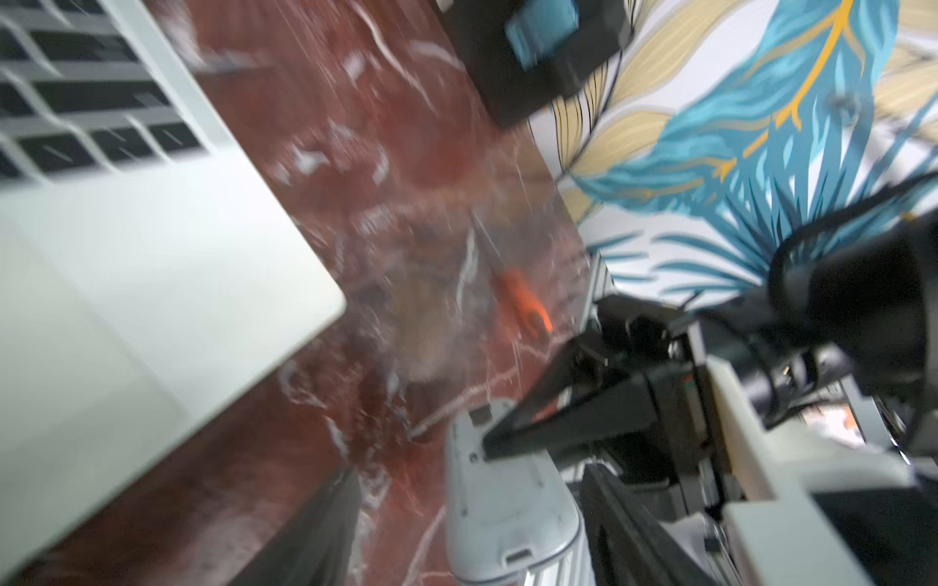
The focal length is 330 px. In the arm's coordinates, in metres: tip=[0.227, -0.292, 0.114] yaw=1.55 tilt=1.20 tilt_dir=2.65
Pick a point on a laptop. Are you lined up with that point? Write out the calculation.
Laptop: pixel (153, 253)
Going straight down, the gripper lands at: (300, 480)
Gap right in the picture ≈ -0.083 m
Gap up in the picture ≈ 0.073 m
Picture right, in the arm's axes = (cos(yaw), sin(yaw)) = (cos(1.55), sin(1.55)) = (0.021, 1.000)
Picture up, in the arm's axes = (-sin(yaw), cos(yaw)) = (-1.000, 0.021)
Move = gap right × picture right + gap up × picture up = -0.083 × (0.021, 1.000) + 0.073 × (-1.000, 0.021) = (-0.075, -0.081) m
Target = tip + move = (0.227, -0.292) + (-0.075, -0.081) = (0.152, -0.373) m
Length of the move = √((-0.075)² + (-0.081)²) = 0.110 m
Lined up (within 0.02 m)? 0.110 ≥ 0.02, so no
